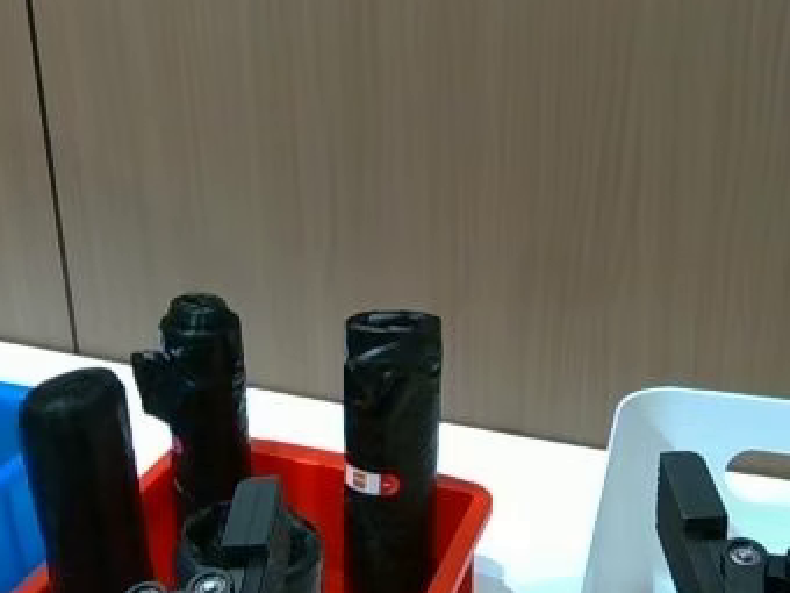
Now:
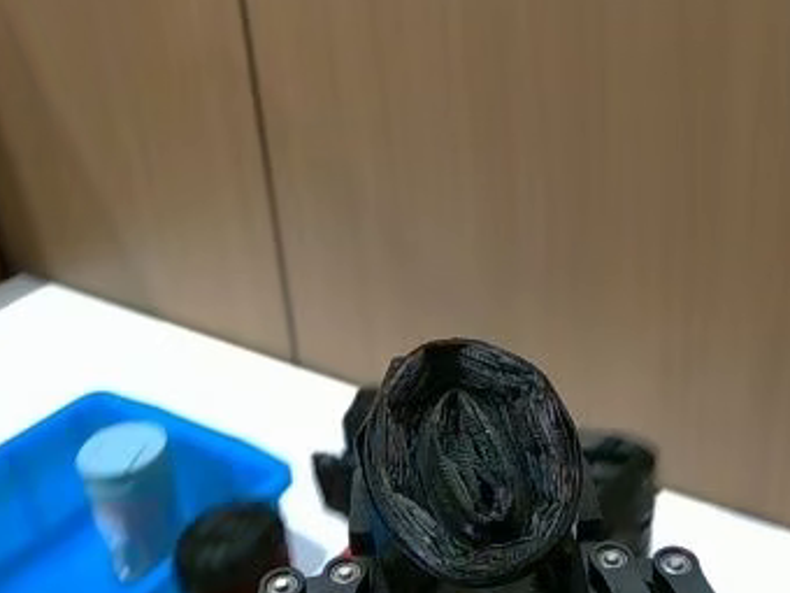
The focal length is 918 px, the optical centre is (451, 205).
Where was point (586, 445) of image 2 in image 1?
[379, 313]
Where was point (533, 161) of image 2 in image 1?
[313, 126]
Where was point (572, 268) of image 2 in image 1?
[350, 222]
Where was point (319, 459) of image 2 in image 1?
[138, 356]
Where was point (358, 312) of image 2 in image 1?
[144, 290]
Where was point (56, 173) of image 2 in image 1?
out of view
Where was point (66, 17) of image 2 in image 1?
out of view
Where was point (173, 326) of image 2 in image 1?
out of view
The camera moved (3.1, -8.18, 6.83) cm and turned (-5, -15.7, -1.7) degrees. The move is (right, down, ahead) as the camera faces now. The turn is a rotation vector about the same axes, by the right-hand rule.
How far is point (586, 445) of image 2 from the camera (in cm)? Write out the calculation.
Match in image 1: (379, 313)
Lens distortion: small
With the camera's turn undone = (379, 313) rotated by (5, 15.7, 1.7) degrees = (631, 235)
Disparity in y = 235 - 445 = -210 px
Pixels from centre = 235 - 205 = 30 px
Depth = (focal length * move down - pixels from centre * move ahead) / disparity = (918 * (-8.18) - 30 * 6.83) / (-210) = (-7509.24 - 204.9) / (-210) = -7714.14 / (-210) = 36.7 cm
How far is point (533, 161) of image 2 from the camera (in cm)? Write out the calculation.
Match in image 1: (313, 126)
Lens distortion: small
With the camera's turn undone = (313, 126) rotated by (5, 15.7, 1.7) degrees = (570, 44)
Disparity in y = 44 - 161 = -117 px
Pixels from centre = 44 - 205 = -161 px
Depth = (focal length * move down - pixels from centre * move ahead) / disparity = (918 * (-8.18) - (-161) * 6.83) / (-117) = (-7509.24 - (-1099.63)) / (-117) = -6409.61 / (-117) = 54.8 cm
